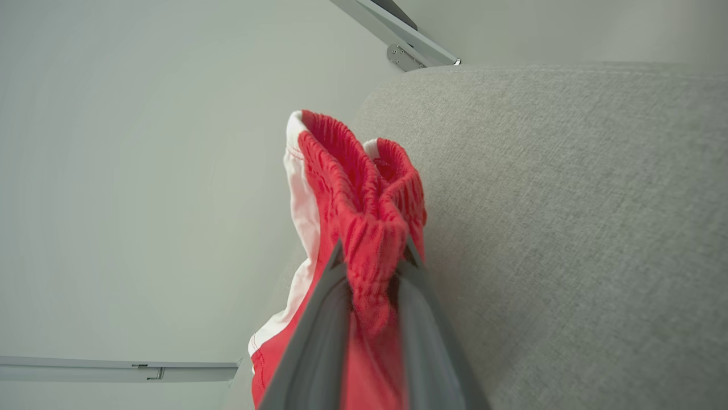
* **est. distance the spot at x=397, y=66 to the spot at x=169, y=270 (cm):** 67.2
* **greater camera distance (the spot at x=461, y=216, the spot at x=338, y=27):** spot at x=338, y=27
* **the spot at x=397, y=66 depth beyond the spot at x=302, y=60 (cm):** 9.3
